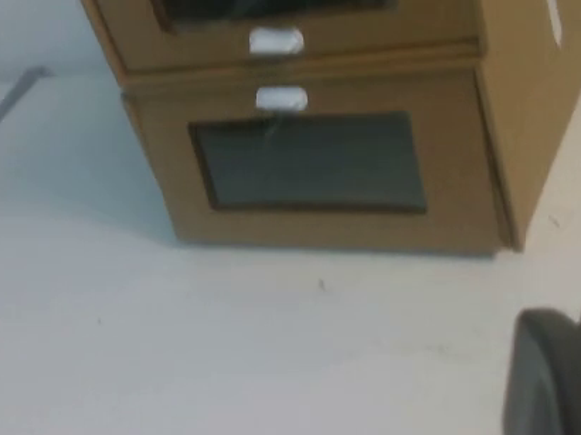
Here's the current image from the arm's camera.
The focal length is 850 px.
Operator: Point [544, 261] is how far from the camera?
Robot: approx. 54.2 centimetres
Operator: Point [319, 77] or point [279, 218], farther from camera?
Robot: point [279, 218]
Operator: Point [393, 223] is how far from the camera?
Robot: approx. 57.7 centimetres
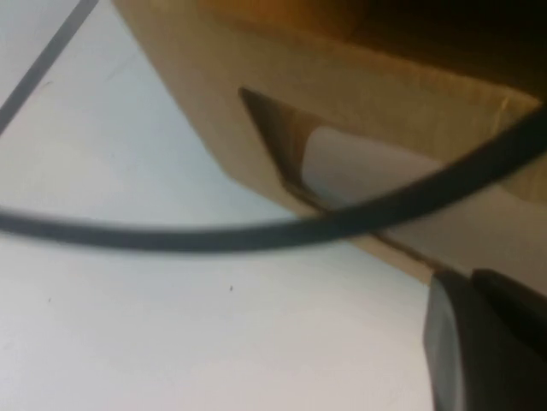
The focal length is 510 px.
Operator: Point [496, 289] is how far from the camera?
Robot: approx. 10.2 centimetres
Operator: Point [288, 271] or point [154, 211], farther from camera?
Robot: point [154, 211]
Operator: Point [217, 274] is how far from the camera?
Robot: approx. 43.7 centimetres
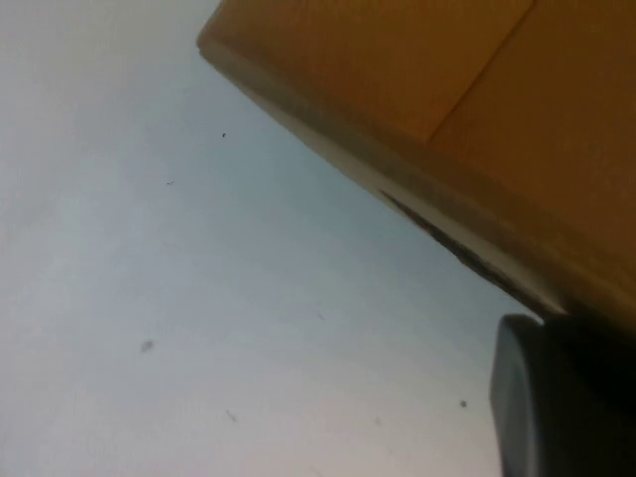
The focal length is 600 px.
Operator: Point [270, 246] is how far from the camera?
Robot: approx. 39.5 centimetres
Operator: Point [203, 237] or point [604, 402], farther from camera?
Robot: point [203, 237]
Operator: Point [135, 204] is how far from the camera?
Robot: approx. 44.5 centimetres
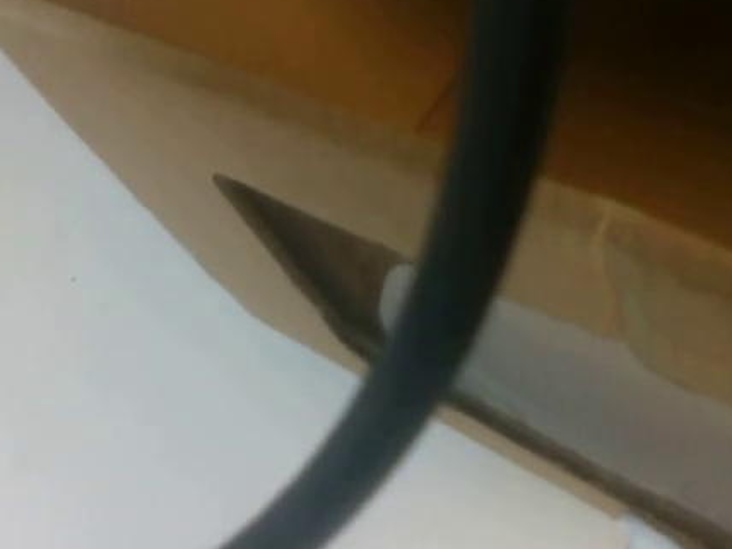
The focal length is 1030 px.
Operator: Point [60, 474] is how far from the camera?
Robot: approx. 49.4 centimetres
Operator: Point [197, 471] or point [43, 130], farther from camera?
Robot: point [43, 130]
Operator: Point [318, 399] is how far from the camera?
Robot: approx. 46.4 centimetres
